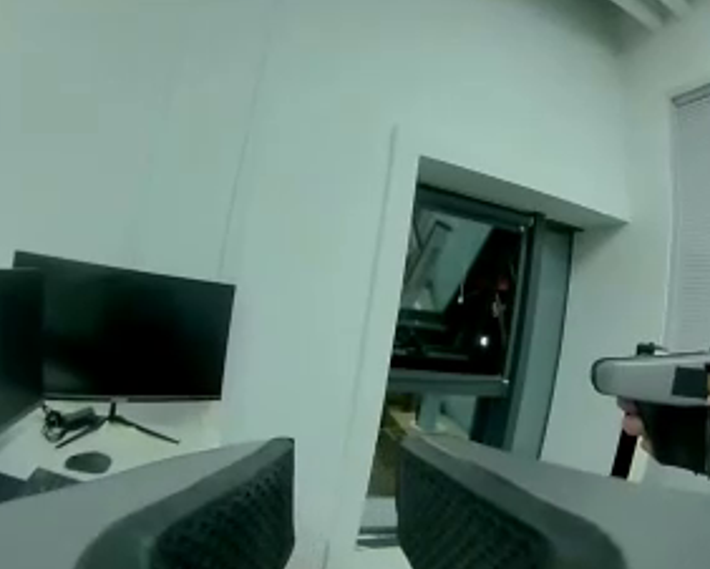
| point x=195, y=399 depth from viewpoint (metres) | 1.05 |
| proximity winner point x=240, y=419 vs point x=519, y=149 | point x=240, y=419 |
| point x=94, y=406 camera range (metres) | 0.95 |
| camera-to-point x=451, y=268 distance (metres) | 1.80 |
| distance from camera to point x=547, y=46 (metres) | 1.51 |
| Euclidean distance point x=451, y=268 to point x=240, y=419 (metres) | 1.16 |
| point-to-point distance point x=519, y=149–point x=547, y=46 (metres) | 0.62 |
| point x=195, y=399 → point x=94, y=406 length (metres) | 0.30 |
